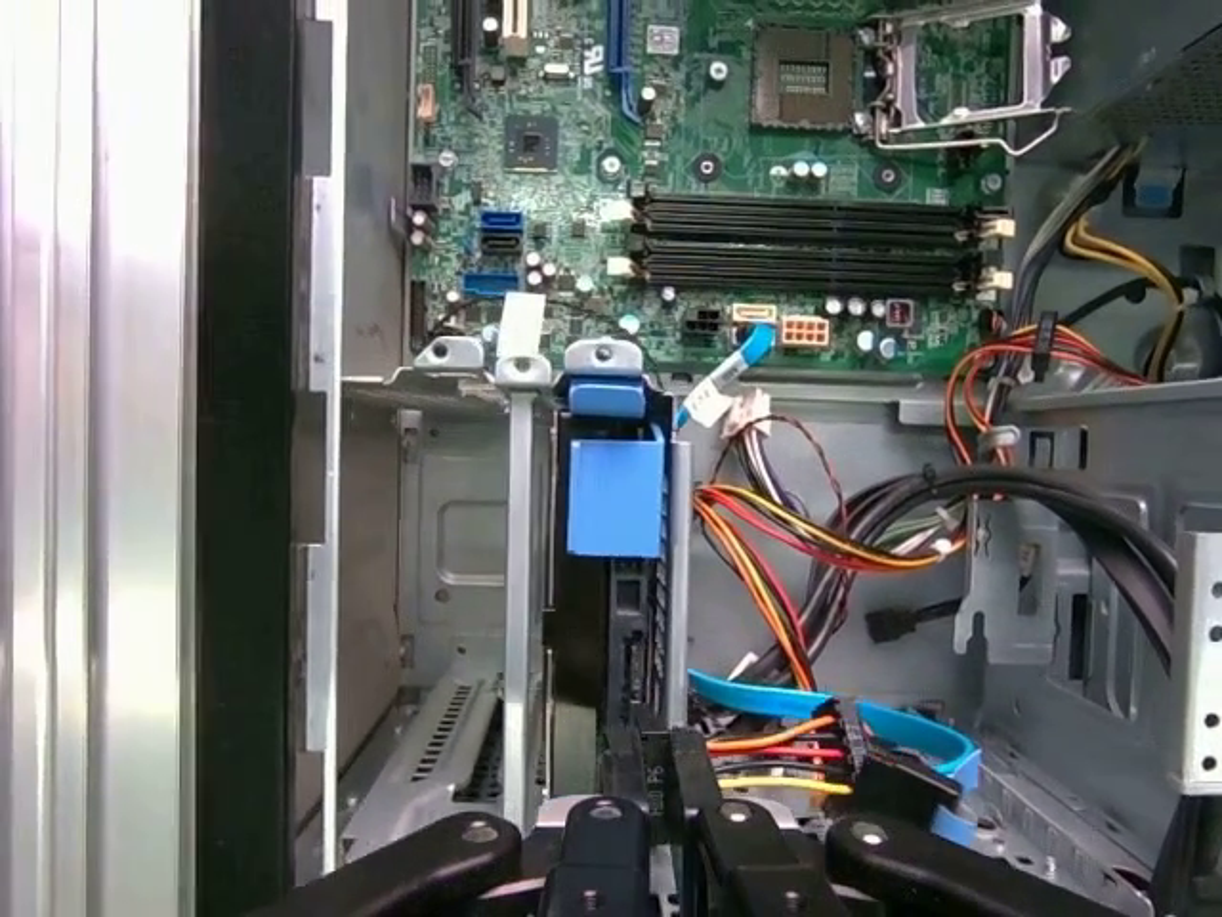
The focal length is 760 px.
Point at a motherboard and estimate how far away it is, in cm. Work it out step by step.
Position in the image: (663, 167)
Endpoints: (409, 183), (1005, 188)
Span in the image = √((1005 − 409)² + (188 − 183)²) = 596 px
Actual span ≈ 24.2 cm
Depth = focal length × actual span / span in the image = 760 × 24.2 / 596 = 30.9 cm
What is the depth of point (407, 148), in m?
0.302
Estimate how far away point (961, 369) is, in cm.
30.9
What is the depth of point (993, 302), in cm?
31.2
